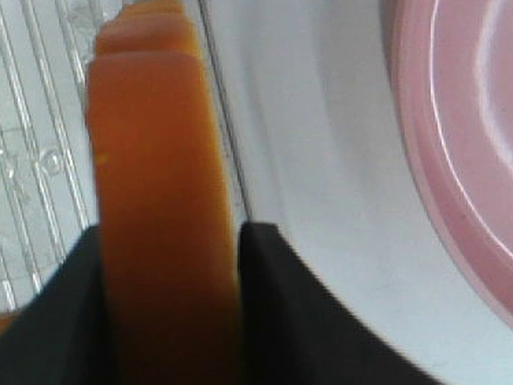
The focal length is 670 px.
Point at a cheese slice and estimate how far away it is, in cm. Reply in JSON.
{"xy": [161, 189], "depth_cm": 8.9}
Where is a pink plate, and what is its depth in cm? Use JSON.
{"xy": [505, 39], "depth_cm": 21.1}
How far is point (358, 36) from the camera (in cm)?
22.1
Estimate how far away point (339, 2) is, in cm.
21.9
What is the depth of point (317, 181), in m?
0.23
